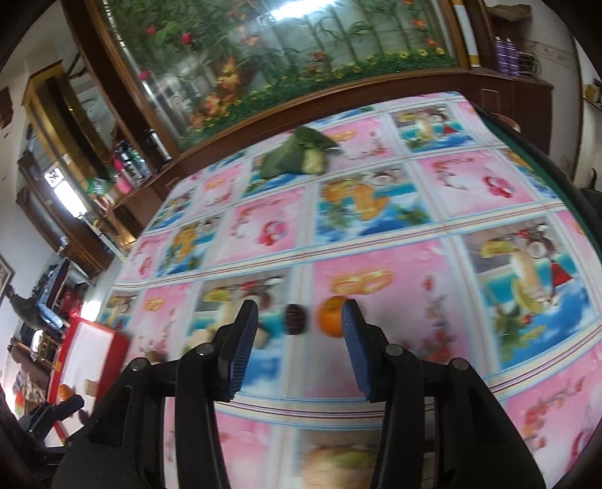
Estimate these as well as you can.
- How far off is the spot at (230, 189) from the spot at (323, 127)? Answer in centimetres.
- Approximately 22.1 centimeters.
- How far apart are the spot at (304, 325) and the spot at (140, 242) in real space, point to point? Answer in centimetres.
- Approximately 47.0 centimeters.
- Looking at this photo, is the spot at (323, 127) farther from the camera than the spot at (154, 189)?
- No.
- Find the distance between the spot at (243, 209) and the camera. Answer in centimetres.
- Approximately 35.7 centimeters.
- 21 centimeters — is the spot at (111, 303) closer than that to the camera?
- No.
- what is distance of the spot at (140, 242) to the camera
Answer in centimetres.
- Approximately 45.4 centimeters.
